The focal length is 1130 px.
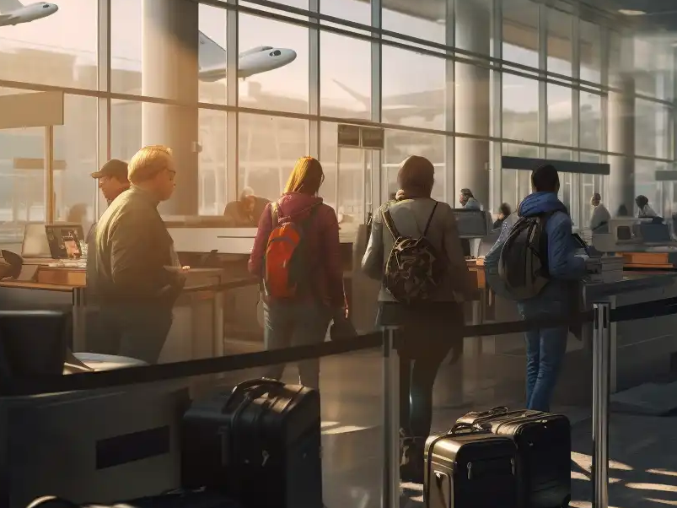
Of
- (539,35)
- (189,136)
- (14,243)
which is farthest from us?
(539,35)

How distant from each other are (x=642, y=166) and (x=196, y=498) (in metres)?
29.6

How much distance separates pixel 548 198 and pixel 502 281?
1.70 feet

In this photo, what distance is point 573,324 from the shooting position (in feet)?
16.7

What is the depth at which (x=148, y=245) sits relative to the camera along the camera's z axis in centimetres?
532

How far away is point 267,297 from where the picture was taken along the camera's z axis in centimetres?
603

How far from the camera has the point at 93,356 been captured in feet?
14.2

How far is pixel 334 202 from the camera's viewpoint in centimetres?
2072

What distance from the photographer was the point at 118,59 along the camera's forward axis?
16.4 metres

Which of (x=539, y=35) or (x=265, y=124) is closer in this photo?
(x=265, y=124)

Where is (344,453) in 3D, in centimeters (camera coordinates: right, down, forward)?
(3, 110, 622)

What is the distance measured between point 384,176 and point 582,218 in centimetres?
851

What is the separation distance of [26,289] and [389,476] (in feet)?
16.2

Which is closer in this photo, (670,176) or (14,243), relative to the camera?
(14,243)

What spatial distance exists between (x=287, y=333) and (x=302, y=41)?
14.2 meters

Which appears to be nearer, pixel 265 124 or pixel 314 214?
pixel 314 214

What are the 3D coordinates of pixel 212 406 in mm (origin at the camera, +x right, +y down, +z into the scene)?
(-455, 550, 4119)

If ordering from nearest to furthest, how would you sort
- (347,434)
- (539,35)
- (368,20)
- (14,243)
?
(347,434), (14,243), (368,20), (539,35)

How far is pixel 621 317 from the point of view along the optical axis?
5082 mm

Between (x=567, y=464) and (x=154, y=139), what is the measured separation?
12965 millimetres

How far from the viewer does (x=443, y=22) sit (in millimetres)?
23458

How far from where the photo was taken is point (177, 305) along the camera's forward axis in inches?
300

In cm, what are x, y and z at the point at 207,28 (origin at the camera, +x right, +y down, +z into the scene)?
(-202, -349, 1789)
